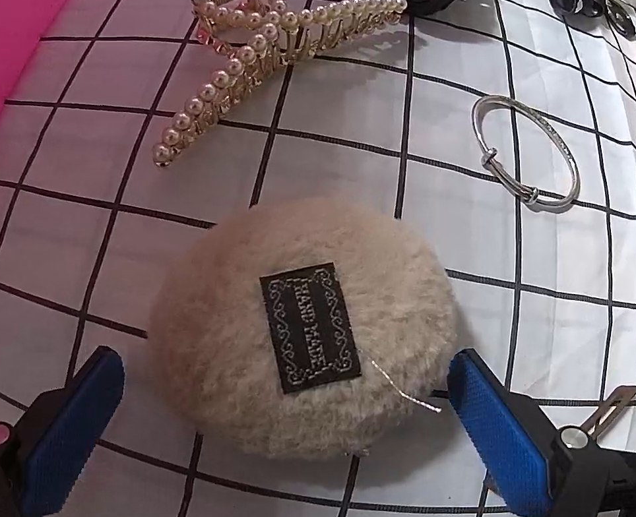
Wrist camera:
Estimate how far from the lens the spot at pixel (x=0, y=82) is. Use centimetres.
12.1 cm
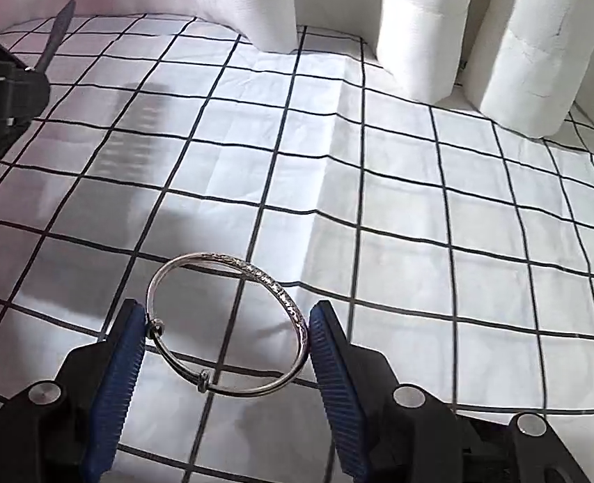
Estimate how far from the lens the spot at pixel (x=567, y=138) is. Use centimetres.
28.0 cm
